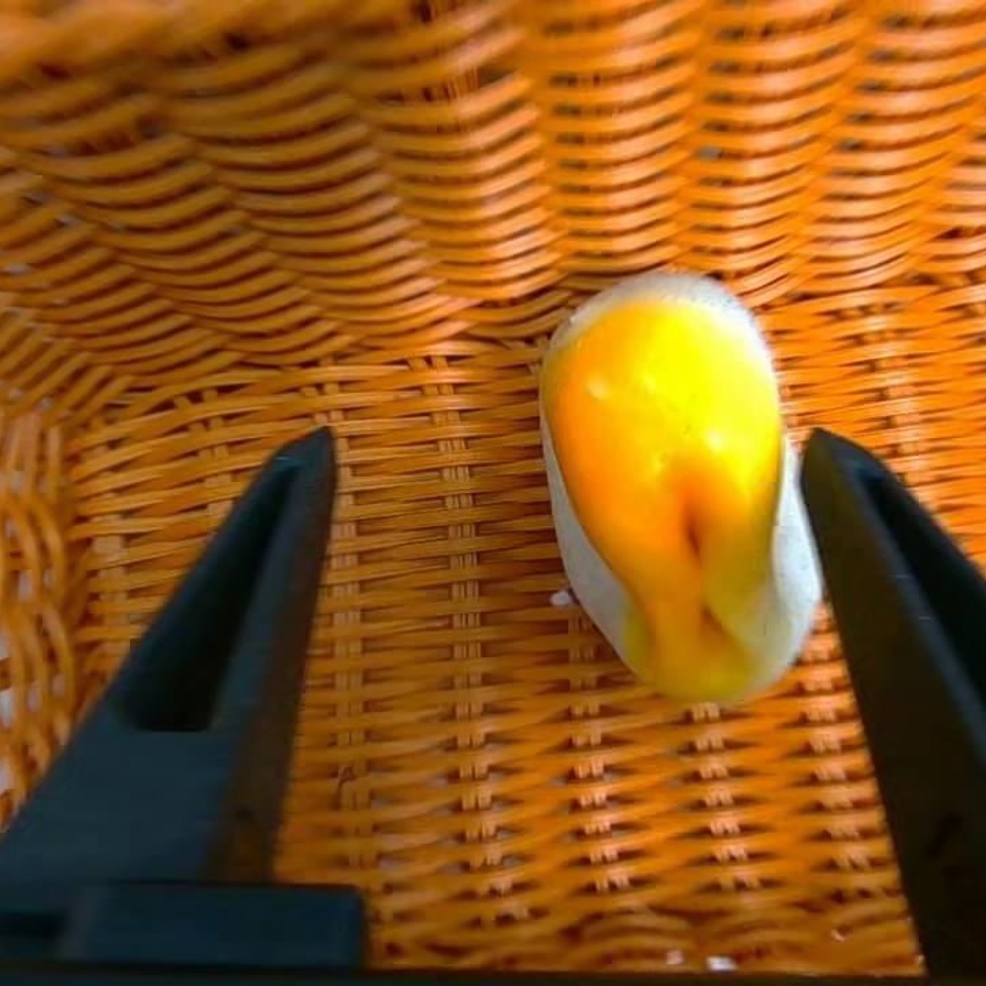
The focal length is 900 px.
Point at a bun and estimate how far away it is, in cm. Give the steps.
Location: (678, 542)
Endpoints: (635, 276), (717, 701)
Apparent size = √((717 − 635)² + (701 − 276)²) = 433 px
Real size ≈ 7.1 cm
Distance from the camera = focal length × real size ÷ apparent size = 900 × 7.1 ÷ 433 = 14.8 cm
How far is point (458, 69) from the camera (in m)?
0.12
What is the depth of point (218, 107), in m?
0.12
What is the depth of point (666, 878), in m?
0.17
